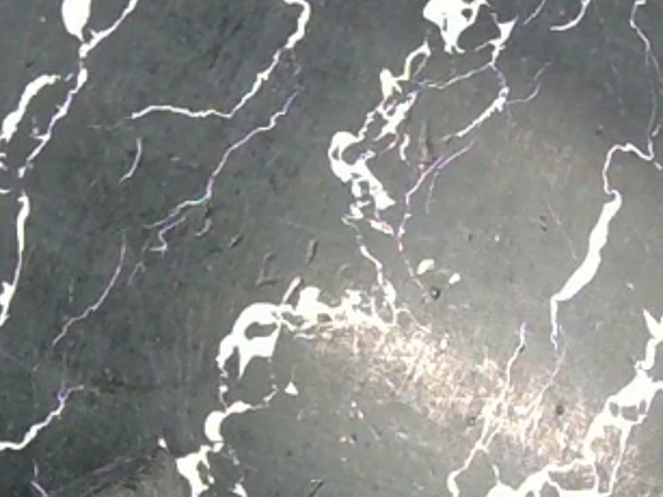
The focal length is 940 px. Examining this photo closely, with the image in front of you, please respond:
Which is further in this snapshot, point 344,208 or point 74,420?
point 344,208

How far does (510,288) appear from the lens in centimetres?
34.1

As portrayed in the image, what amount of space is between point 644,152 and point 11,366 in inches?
9.44

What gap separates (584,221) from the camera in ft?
1.144

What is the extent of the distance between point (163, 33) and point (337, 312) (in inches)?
4.40

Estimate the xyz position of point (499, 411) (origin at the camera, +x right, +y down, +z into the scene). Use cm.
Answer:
(6.2, 5.9, 33.3)

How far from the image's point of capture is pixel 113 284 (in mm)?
325

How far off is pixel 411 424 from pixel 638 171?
13.2 cm

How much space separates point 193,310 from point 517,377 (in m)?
0.117

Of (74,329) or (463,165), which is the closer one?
(74,329)

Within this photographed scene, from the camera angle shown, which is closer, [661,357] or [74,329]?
[74,329]

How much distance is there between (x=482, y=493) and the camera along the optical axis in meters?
0.327

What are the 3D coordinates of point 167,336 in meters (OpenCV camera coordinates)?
(-0.054, 0.030, 0.324)

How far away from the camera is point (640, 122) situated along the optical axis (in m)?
0.358

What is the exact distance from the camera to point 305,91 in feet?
1.127

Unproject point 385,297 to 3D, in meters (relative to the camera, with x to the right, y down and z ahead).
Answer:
(0.020, 0.018, 0.335)

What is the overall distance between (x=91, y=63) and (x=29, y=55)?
2.0 cm

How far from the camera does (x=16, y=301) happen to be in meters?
0.321

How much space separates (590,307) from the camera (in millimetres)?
343

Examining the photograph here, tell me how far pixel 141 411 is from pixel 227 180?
3.30 inches

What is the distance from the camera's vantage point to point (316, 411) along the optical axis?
0.326m
